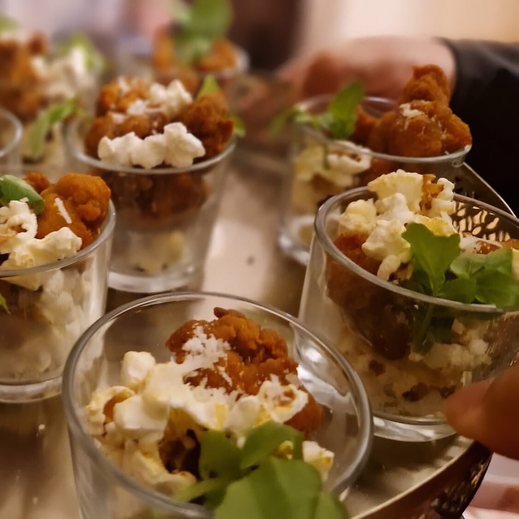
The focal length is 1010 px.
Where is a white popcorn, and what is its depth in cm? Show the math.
Pixel: (399, 186)
Endpoints: (371, 181), (421, 191)
Span in pixels = √((421 - 371)² + (191 - 181)²) = 51 px
Real span ≈ 1.5 cm
Depth = focal length × real span / span in pixels = 1010 × 1.5 / 51 = 29.7 cm
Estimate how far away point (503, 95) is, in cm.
31.2
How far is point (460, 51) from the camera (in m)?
0.335
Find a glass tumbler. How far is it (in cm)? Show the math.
Pixel: (336, 176)
Endpoints: (283, 201), (469, 146)
Span in pixels = √((469 - 283)² + (201 - 146)²) = 194 px
Real span ≈ 6.9 cm
Depth = focal length × real span / span in pixels = 1010 × 6.9 / 194 = 35.9 cm
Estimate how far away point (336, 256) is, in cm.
28.5
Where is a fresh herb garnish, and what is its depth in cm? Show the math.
Pixel: (328, 118)
Endpoints: (270, 129), (361, 99)
Span in pixels = √((361 - 270)² + (129 - 99)²) = 96 px
Real span ≈ 3.4 cm
Depth = focal length × real span / span in pixels = 1010 × 3.4 / 96 = 35.8 cm
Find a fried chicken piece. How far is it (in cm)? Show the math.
Pixel: (247, 360)
Endpoints: (187, 322), (323, 414)
Span in pixels = √((323 - 187)² + (414 - 322)²) = 164 px
Real span ≈ 4.4 cm
Depth = focal length × real span / span in pixels = 1010 × 4.4 / 164 = 27.1 cm
